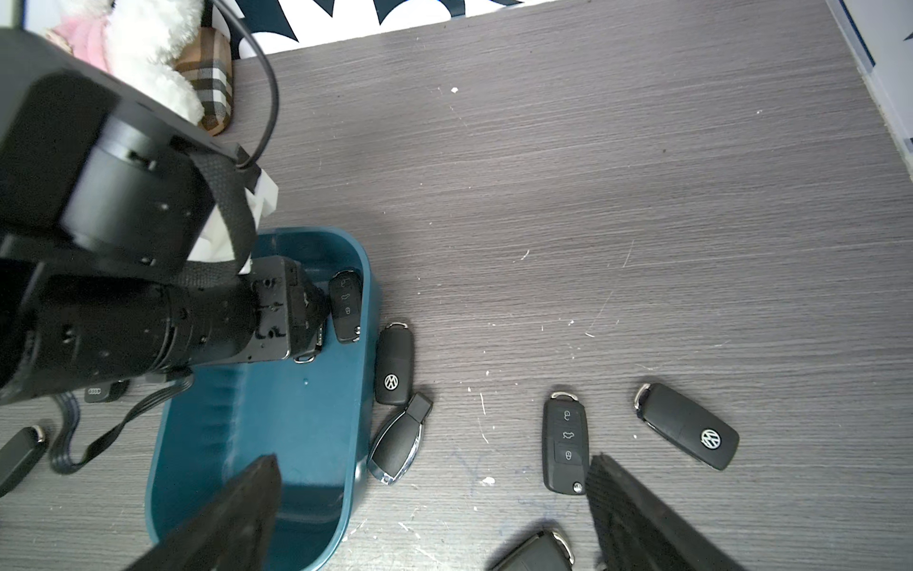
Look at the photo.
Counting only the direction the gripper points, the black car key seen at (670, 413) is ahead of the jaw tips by 5 in.
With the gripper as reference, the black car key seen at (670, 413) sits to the right.
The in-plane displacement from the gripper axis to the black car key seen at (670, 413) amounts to 7 in to the right and 4 in down.
